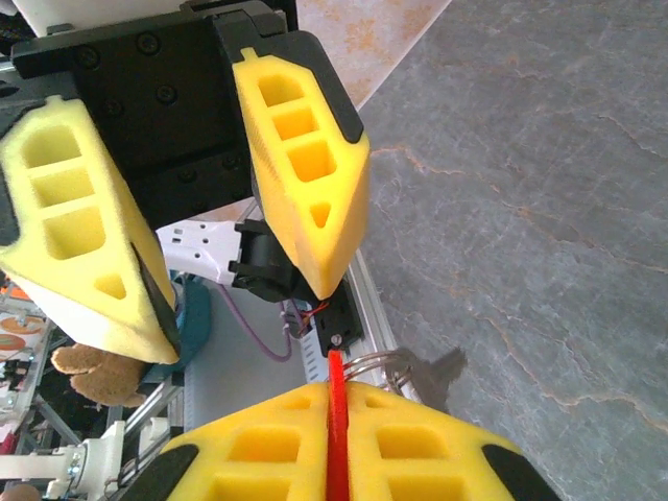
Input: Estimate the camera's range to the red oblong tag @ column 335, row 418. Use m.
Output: The red oblong tag @ column 335, row 418 sits about 0.073 m away.
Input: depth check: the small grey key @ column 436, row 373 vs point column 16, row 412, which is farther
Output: Point column 16, row 412 is more distant.
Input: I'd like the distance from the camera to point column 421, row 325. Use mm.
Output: Somewhere near 423 mm.
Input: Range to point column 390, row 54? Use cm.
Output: About 66.7 cm.
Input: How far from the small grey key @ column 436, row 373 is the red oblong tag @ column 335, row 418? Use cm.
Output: They're about 34.5 cm apart.
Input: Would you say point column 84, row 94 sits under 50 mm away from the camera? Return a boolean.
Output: false
